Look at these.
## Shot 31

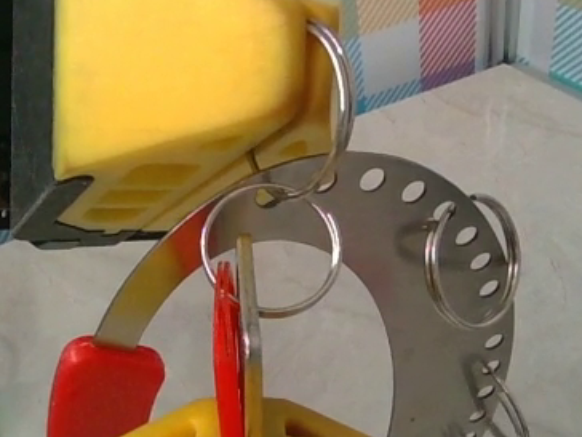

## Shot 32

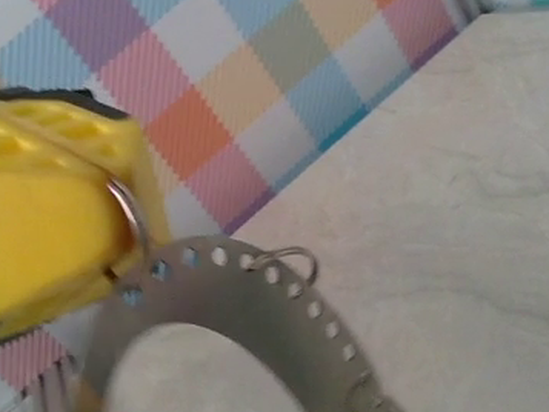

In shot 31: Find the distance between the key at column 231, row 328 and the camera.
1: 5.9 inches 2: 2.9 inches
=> 2
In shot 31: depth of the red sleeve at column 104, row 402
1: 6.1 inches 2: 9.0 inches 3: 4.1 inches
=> 3
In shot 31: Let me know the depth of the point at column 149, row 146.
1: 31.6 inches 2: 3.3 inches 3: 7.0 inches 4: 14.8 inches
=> 2
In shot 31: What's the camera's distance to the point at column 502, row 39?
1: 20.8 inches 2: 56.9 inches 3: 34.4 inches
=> 3
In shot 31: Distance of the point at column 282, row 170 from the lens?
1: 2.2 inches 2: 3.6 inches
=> 2
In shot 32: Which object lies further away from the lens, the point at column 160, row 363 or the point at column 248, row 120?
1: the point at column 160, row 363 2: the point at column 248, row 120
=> 2
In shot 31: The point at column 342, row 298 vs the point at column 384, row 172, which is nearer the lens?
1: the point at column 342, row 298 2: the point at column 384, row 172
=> 2
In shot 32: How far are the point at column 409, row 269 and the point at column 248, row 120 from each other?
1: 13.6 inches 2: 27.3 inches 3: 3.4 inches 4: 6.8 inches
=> 1
